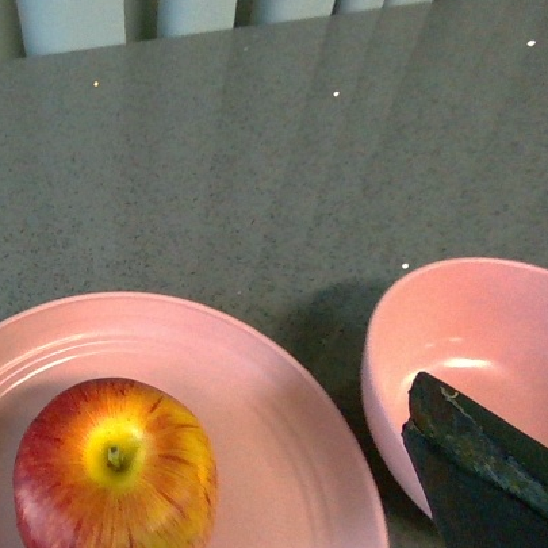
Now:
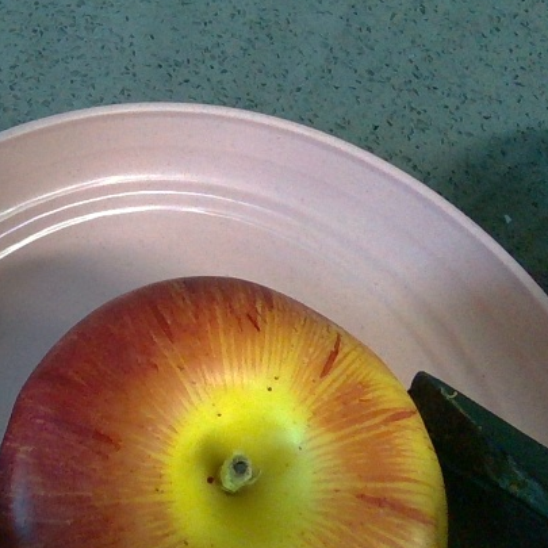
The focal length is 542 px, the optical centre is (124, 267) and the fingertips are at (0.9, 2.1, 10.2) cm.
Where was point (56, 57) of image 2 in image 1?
[45, 266]
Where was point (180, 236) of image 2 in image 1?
[118, 365]
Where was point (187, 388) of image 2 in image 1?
[93, 420]
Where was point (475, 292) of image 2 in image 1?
[283, 385]
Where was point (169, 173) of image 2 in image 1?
[110, 331]
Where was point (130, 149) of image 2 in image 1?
[86, 319]
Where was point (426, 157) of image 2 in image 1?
[273, 307]
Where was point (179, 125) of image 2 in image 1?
[112, 304]
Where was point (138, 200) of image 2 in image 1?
[94, 347]
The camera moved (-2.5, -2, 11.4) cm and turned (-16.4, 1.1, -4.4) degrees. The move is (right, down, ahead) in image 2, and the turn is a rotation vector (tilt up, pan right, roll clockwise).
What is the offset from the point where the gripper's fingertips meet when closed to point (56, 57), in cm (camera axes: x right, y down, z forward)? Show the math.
In image 1: (45, 266)
Lens distortion: small
Without the rotation = (45, 266) rotated by (16.4, -1.1, 4.4) degrees = (37, 99)
Disparity in y = 99 - 57 = 42 px
Pixels from centre = 99 - 267 = -168 px
Depth = (focal length · move down - pixels from centre · move ahead) / disparity = (542 · (-2) - (-168) · 11.4) / 42 = (-1084 - (-1915.2)) / 42 = 831.2 / 42 = 19.8 cm
Right of the camera = (x - centre x) · depth / focal length = (56 - 124) · 19.8 / 542 = -2.5 cm
Down from the camera = (y - centre y) · depth / focal length = (57 - 267) · 19.8 / 542 = -7.7 cm
From the fingertips = (right, down, depth) - fingertips = (-2.5, -7.7, 19.8) - (0.9, 2.1, 10.2) = (-3.4, -9.8, 9.6) cm
Between the fingers? no
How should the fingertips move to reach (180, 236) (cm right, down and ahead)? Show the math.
In image 1: (118, 365)
Lens distortion: small
Without the rotation = (118, 365) rotated by (16.4, -1.1, 4.4) degrees = (106, 208)
Disparity in x = 106 - 180 = -74 px
Pixels from centre = 106 - 124 = -18 px
Depth = (focal length · move right - pixels from centre · move ahead) / disparity = (542 · (-2.5) - (-18) · 11.4) / (-74) = (-1355 - (-205.2)) / (-74) = -1149.8 / (-74) = 15.5 cm
Right of the camera = (x - centre x) · depth / focal length = (180 - 124) · 15.5 / 542 = 1.6 cm
Down from the camera = (y - centre y) · depth / focal length = (236 - 267) · 15.5 / 542 = -0.9 cm
From the fingertips = (right, down, depth) - fingertips = (1.6, -0.9, 15.5) - (0.9, 2.1, 10.2) = (0.7, -3.0, 5.3) cm
Between the fingers? no
